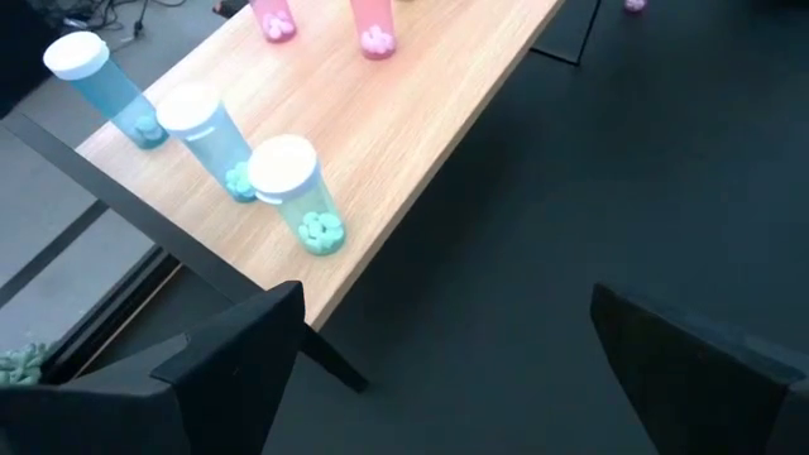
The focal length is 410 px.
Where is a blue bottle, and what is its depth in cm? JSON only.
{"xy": [192, 114], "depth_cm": 16.6}
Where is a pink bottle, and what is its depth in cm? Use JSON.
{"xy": [369, 33], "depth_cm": 24.6}
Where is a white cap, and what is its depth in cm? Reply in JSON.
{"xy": [77, 54], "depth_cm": 19.2}
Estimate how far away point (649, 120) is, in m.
0.40
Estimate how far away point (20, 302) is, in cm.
134.7
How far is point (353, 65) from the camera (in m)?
0.26
